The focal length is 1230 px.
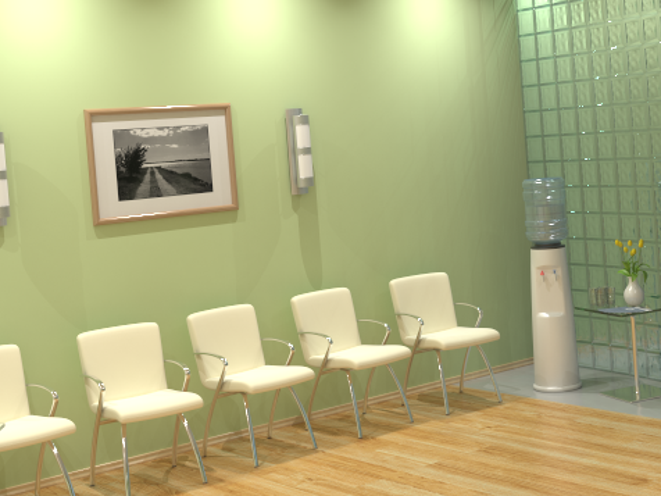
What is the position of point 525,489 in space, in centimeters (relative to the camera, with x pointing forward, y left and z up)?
(644, -102, -126)

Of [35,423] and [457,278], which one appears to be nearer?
[35,423]

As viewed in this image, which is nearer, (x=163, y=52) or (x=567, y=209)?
(x=163, y=52)

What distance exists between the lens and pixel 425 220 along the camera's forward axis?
9088 millimetres

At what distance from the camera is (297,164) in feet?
27.2

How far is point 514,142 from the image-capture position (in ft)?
31.5

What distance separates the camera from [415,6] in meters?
8.98

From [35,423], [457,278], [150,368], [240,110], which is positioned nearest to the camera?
[35,423]

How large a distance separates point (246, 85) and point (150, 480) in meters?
2.58

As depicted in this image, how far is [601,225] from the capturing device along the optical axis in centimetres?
903

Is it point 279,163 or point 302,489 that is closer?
point 302,489

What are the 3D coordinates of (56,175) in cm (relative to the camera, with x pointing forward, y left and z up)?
(746, 160, 43)

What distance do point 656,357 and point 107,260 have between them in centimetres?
387

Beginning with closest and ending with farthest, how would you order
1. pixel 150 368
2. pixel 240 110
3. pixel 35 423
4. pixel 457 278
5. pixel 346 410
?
pixel 35 423 → pixel 150 368 → pixel 240 110 → pixel 346 410 → pixel 457 278

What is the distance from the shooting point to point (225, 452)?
25.9 ft

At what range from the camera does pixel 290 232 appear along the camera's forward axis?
27.6 feet

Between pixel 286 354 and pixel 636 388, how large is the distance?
2.39 m

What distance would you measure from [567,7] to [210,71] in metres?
2.83

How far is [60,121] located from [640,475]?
3903mm

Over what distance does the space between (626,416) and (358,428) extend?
67.2 inches

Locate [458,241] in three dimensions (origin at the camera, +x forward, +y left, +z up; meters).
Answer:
(9.28, -0.97, 0.05)

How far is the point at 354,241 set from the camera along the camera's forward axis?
343 inches

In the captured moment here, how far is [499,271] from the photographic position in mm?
9526
